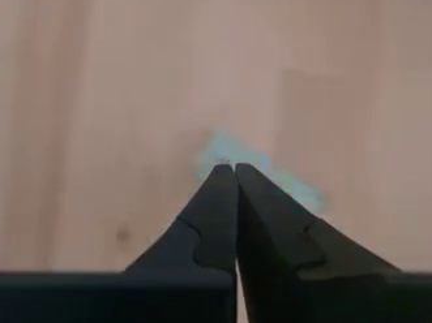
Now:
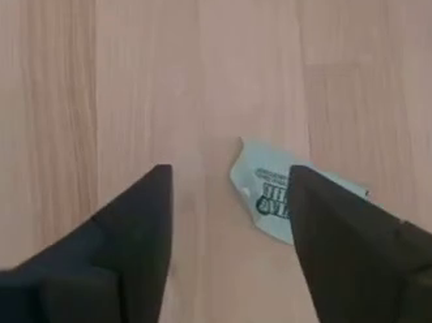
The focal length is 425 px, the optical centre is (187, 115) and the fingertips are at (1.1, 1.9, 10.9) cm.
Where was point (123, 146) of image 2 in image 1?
[98, 118]
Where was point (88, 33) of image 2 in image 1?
[82, 6]
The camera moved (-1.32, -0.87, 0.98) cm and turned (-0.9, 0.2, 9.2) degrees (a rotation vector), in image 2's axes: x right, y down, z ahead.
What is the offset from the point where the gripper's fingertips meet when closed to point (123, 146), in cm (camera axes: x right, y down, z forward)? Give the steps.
In image 1: (98, 118)
Lens distortion: small
Without the rotation = (98, 118) rotated by (0.9, -0.2, -9.2) degrees = (98, 126)
Parallax in x = 98 - 123 = -25 px
Pixels from centre = 98 - 187 = -89 px
Depth = (focal length * move right - pixels from centre * move ahead) / parallax = (425 * (-1.32) - (-89) * 0.98) / (-25) = (-561 - (-87.22)) / (-25) = -473.78 / (-25) = 19.0 cm
Right of the camera = (x - centre x) * depth / focal length = (123 - 187) * 19.0 / 425 = -2.9 cm
Down from the camera = (y - centre y) * depth / focal length = (146 - 115) * 19.0 / 425 = 1.4 cm
Offset = (right, down, depth) - fingertips = (-2.9, 1.4, 19.0) - (1.1, 1.9, 10.9) = (-4.0, -0.5, 8.1) cm
Between the fingers? no
